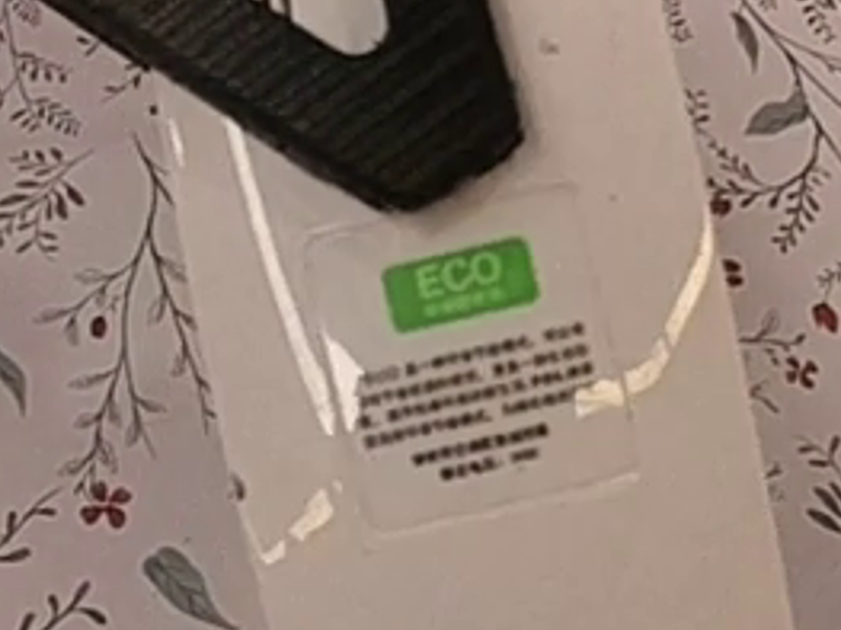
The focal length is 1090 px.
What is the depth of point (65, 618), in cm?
25.8
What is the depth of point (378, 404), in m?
0.105
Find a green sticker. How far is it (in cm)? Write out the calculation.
Location: (481, 279)
Edges: (387, 303), (533, 267)
Size in pixels = √((533 - 387)² + (303 - 267)²) = 150 px
Real size ≈ 1.5 cm
Distance from the camera = focal length × real size / size in pixels = 1090 × 1.5 / 150 = 10.9 cm
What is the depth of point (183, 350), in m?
0.319
